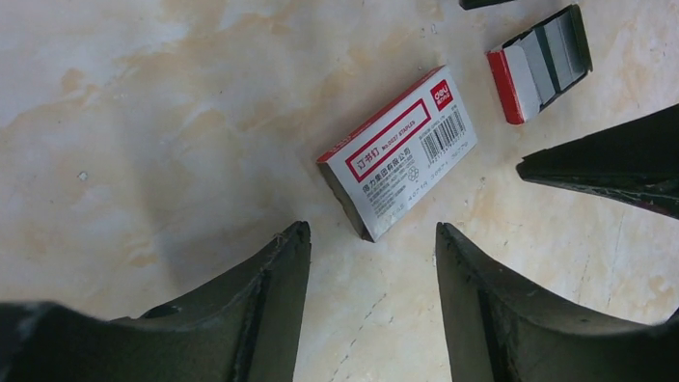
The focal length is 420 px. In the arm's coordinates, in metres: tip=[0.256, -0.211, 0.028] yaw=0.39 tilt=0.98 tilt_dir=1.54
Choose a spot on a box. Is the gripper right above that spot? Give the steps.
Box: at (389, 162)
Where the gripper would land: (357, 230)
Offset right in the image ~ 0.010 m
Offset up in the image ~ 0.026 m
Image right, in the arm's axes = (cos(yaw), sin(yaw)) = (cos(0.39), sin(0.39)) = (0.925, 0.380)
Image up, in the arm's axes = (-sin(yaw), cos(yaw)) = (-0.380, 0.925)
Move = offset right * image right + offset up * image up = 0.010 * (0.925, 0.380) + 0.026 * (-0.380, 0.925) = (-0.001, 0.028) m
New position = tip + move = (0.256, -0.211) + (-0.001, 0.028) = (0.255, -0.183) m
Distance to move = sqrt((-0.001)**2 + 0.028**2) = 0.028 m
Lined up (within 0.02 m)? 0.028 >= 0.02, so no
